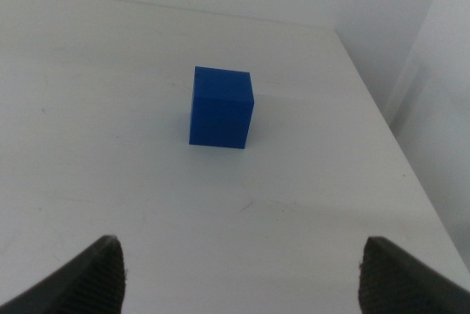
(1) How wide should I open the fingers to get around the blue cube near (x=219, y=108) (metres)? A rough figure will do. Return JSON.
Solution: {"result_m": 0.05}
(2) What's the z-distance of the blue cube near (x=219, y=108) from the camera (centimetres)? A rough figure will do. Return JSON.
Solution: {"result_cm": 33}
